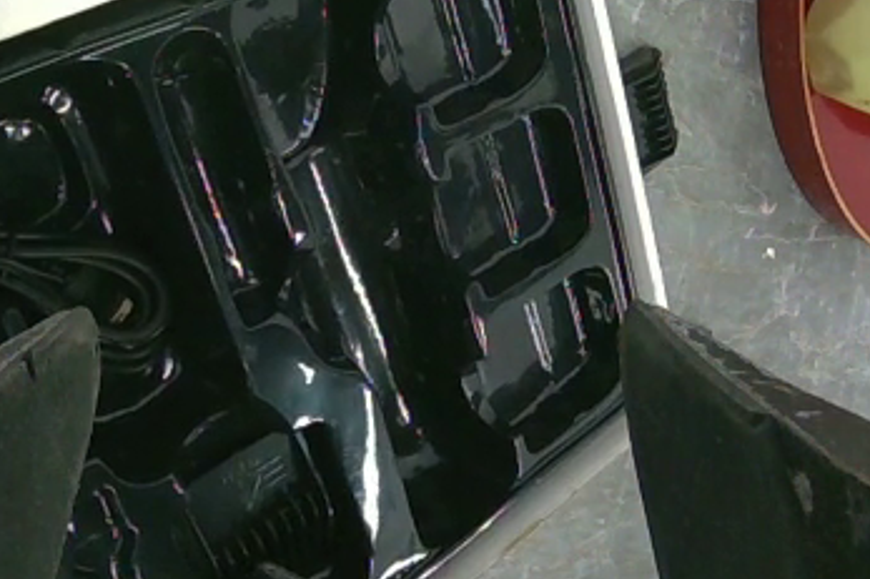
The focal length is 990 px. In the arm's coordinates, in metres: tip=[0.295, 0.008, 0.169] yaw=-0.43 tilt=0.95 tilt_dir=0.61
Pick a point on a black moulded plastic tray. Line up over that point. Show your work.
Black moulded plastic tray: pixel (339, 134)
Spot straight below the gripper: (63, 232)
Error right in the image ≈ 0.089 m
Error up in the image ≈ 0.023 m
Image right, in the arm's axes = (cos(yaw), sin(yaw)) = (cos(-0.43), sin(-0.43)) = (0.909, -0.417)
Image up, in the arm's axes = (-sin(yaw), cos(yaw)) = (0.417, 0.909)
Move = error right × image right + error up × image up = 0.089 × (0.909, -0.417) + 0.023 × (0.417, 0.909) = (0.090, -0.016) m
New position = tip + move = (0.295, 0.008) + (0.090, -0.016) = (0.385, -0.008) m
Length of the move = √(0.090² + (-0.016)²) = 0.091 m
Lined up to begin with (within 0.02 m)? 0.091 ≥ 0.02, so no
